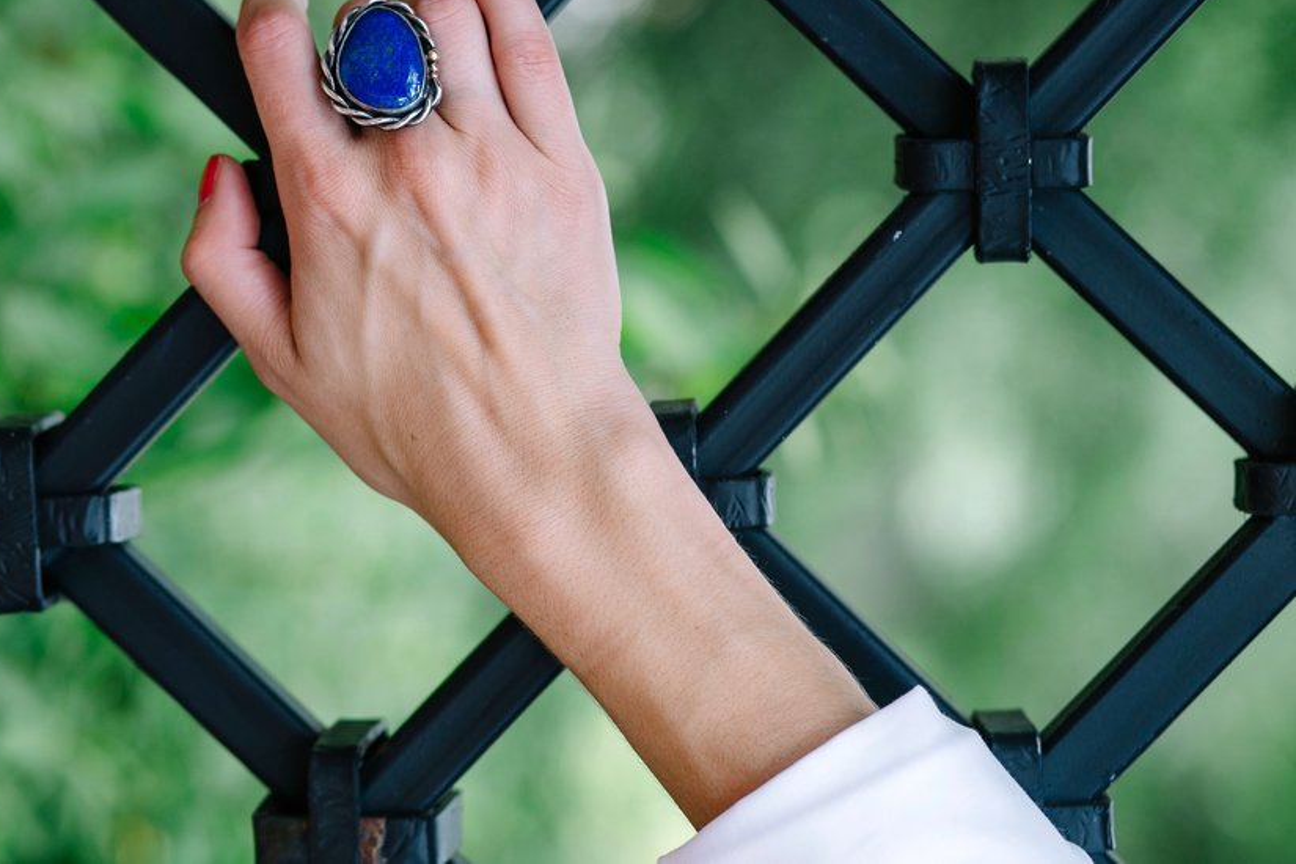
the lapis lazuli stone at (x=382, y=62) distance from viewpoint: 55.4 centimetres.
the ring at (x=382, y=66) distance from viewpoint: 55.4 centimetres.
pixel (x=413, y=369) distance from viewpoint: 57.5 centimetres.
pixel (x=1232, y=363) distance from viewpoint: 59.9 centimetres.
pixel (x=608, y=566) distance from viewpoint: 55.2 centimetres.
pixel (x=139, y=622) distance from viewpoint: 62.2 centimetres.
